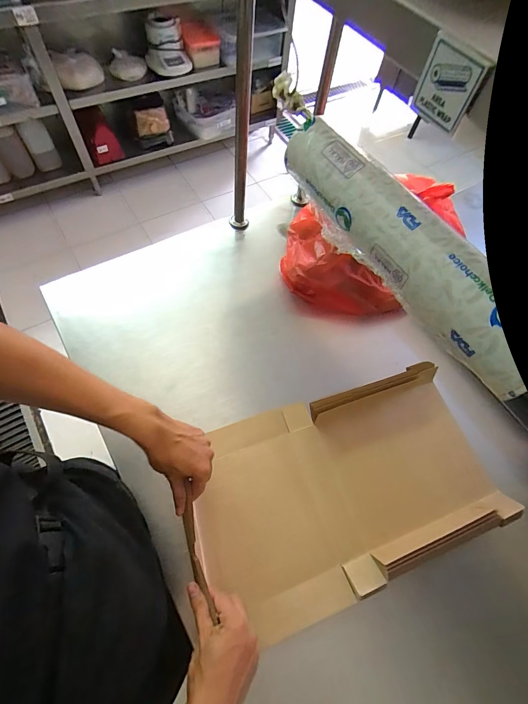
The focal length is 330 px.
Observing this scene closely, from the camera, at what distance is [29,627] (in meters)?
0.26

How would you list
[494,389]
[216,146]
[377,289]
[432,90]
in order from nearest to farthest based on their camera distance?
[432,90] → [494,389] → [377,289] → [216,146]

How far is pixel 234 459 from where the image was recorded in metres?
0.59

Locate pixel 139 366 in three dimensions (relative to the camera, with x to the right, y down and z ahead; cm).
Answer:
(-23.8, 2.7, 63.4)

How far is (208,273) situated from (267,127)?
1.85 meters

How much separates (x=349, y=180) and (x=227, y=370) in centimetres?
40.4

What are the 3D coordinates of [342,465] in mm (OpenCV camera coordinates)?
(140, 202, 590)

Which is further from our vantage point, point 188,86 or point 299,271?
point 188,86

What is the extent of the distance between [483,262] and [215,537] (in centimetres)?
53.1

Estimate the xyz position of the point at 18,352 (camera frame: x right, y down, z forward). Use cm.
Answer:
(-27.3, 0.1, 36.8)

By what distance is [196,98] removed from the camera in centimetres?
177.7

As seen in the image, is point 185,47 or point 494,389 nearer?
point 494,389

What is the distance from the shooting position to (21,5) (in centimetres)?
115.6

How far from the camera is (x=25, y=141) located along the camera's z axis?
1.58m

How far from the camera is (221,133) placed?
6.491 feet

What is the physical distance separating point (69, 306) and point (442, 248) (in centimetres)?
71.8

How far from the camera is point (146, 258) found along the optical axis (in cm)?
76.6

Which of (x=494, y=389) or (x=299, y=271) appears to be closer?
(x=494, y=389)

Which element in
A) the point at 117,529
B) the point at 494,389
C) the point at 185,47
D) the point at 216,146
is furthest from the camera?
the point at 216,146

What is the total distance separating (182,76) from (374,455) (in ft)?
6.40

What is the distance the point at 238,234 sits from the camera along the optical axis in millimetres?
812

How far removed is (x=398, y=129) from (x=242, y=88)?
7.631ft

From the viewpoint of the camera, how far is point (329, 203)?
42.8 centimetres
